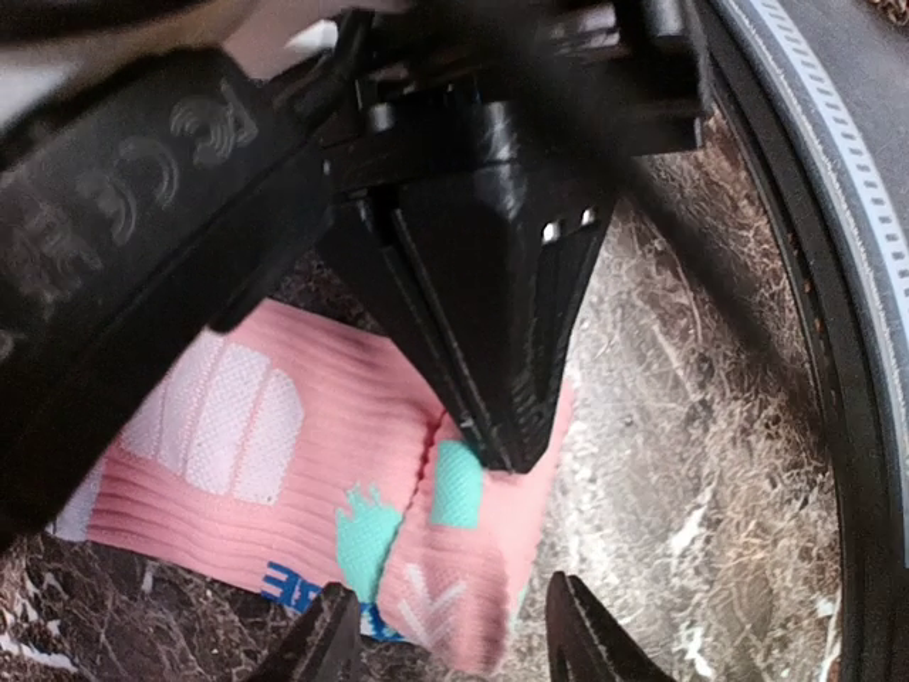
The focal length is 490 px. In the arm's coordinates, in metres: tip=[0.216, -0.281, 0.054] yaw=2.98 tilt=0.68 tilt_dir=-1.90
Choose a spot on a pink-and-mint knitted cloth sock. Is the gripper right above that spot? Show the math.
Pink-and-mint knitted cloth sock: pixel (291, 462)
Going straight down, the gripper lands at: (446, 585)
Error right in the picture ≈ -0.040 m
Error up in the picture ≈ 0.029 m
Picture right, in the arm's axes = (cos(yaw), sin(yaw)) = (cos(2.98), sin(2.98)) = (-0.987, 0.161)
Picture up, in the arm's axes = (-sin(yaw), cos(yaw)) = (-0.161, -0.987)
Move = error right * picture right + error up * picture up = -0.040 * (-0.987, 0.161) + 0.029 * (-0.161, -0.987) = (0.035, -0.035) m
Goal = tip + move = (0.216, -0.281) + (0.035, -0.035) = (0.251, -0.316) m
Length of the move = sqrt(0.035^2 + (-0.035)^2) = 0.049 m
Lined up (within 0.02 m)? 0.049 >= 0.02, so no
